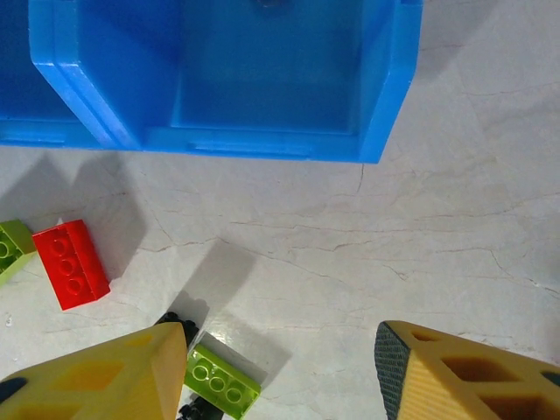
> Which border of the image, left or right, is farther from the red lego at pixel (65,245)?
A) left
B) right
B)
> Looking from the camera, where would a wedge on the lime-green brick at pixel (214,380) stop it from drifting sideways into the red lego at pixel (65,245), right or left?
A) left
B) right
A)
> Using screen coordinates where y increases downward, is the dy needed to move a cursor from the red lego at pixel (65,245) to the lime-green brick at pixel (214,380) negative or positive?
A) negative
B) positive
B)
